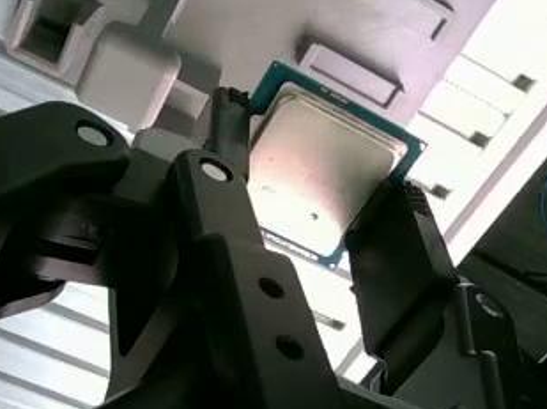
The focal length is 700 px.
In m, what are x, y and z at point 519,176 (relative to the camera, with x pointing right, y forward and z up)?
(0.148, 0.424, 0.017)

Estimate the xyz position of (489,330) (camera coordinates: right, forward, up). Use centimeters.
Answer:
(3.4, 11.1, -2.0)

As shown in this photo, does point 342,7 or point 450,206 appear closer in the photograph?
point 342,7

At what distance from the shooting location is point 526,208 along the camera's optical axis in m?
1.43

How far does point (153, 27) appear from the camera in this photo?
0.835 ft

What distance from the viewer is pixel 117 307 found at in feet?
0.36

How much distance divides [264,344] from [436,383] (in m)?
0.04

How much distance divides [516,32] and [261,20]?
0.453ft

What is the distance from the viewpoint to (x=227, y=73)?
0.38 metres

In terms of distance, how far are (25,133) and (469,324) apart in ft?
0.24

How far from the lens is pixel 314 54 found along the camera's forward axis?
0.37 m

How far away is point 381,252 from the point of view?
0.15 meters

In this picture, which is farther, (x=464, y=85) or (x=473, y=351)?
(x=464, y=85)

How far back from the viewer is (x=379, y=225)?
15.2cm

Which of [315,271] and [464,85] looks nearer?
[464,85]

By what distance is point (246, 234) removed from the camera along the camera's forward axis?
0.327 feet

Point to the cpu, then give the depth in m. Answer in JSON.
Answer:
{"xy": [328, 172], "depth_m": 0.153}

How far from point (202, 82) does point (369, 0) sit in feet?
0.31
